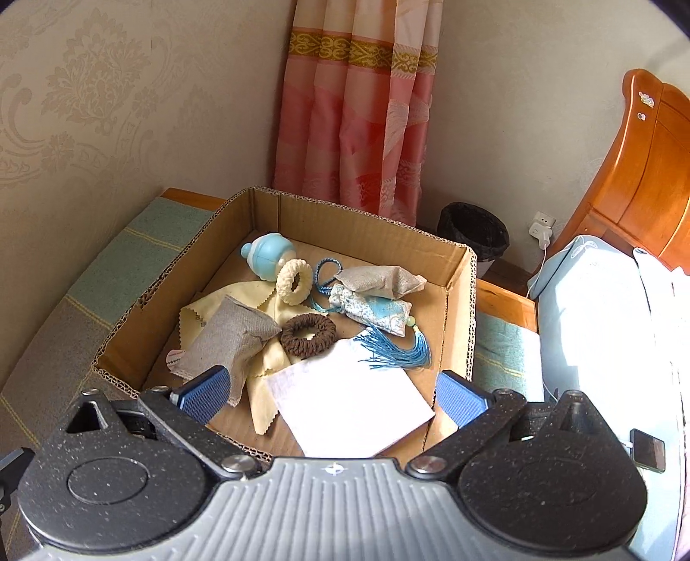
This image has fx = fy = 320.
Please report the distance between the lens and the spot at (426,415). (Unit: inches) 9.4 inches or so.
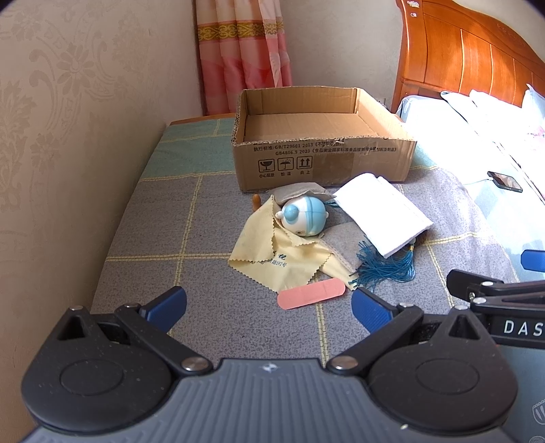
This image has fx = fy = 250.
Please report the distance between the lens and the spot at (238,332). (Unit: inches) 8.7 inches or so.
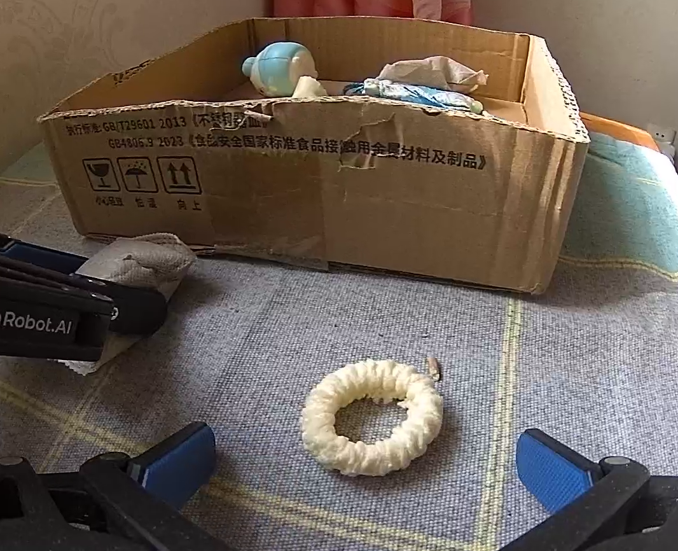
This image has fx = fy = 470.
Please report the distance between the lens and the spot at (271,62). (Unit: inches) 12.7 inches or so.
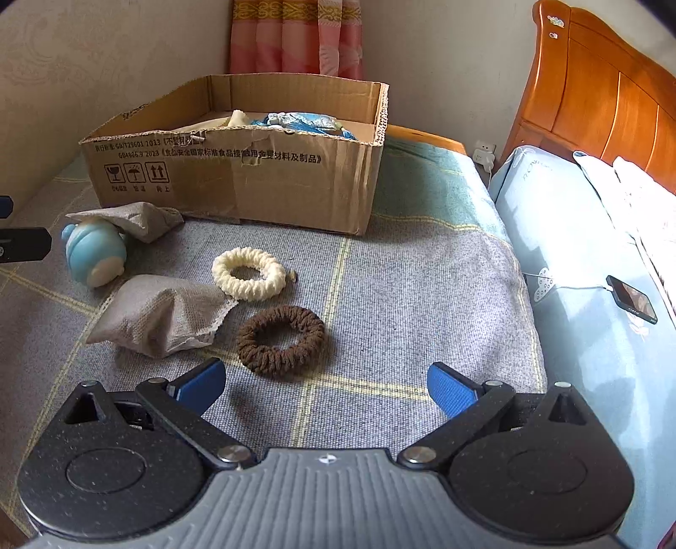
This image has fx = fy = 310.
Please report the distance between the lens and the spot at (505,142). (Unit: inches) 40.3 inches or so.
